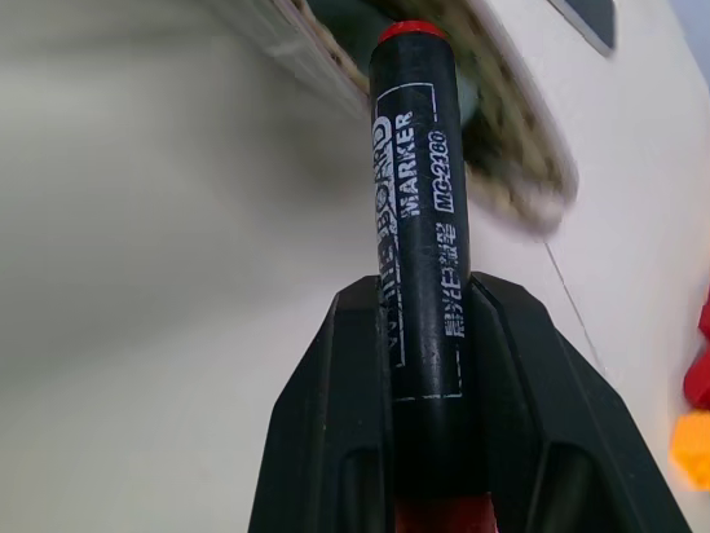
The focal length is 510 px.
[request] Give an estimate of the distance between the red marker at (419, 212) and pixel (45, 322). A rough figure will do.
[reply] About 100 mm
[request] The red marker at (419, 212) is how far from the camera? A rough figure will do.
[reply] About 89 mm
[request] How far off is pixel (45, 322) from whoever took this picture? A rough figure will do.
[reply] About 129 mm
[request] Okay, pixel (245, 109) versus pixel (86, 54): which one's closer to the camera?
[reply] Pixel (86, 54)
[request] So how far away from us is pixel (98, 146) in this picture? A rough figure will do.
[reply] About 148 mm
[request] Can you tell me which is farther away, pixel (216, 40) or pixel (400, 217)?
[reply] Pixel (216, 40)
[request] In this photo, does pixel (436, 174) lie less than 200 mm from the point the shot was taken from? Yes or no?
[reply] Yes
